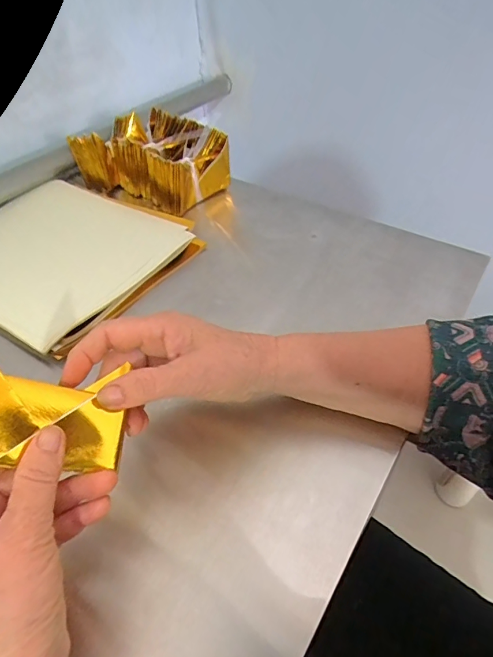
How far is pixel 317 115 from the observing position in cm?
68.1

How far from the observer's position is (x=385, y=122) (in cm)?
55.5

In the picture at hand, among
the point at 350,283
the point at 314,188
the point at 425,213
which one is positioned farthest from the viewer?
the point at 314,188

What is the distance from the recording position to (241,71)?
764 mm

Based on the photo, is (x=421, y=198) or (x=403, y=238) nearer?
(x=403, y=238)

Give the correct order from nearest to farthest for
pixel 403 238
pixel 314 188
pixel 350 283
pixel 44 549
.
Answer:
pixel 44 549
pixel 350 283
pixel 403 238
pixel 314 188

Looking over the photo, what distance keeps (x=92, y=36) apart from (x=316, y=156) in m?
0.404

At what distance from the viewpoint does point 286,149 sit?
84.3 centimetres

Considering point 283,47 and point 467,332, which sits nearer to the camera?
point 467,332

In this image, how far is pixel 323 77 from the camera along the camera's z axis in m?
0.592

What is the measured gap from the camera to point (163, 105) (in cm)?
83.2

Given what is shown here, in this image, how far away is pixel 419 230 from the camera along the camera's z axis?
828 mm

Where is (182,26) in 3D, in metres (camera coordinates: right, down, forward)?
(-0.112, -0.526, 0.753)

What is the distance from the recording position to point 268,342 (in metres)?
0.309

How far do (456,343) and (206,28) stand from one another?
725 mm

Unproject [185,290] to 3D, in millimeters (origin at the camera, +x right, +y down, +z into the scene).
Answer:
(-66, -41, 464)

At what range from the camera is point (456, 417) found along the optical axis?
0.313 metres

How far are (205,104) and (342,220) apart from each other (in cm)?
47.3

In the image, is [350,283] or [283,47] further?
[283,47]

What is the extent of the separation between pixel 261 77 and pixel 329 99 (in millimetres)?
178

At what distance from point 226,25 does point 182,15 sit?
85 mm

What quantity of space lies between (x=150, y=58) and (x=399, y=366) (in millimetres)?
730

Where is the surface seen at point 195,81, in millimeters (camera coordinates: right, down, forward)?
(-97, -471, 825)
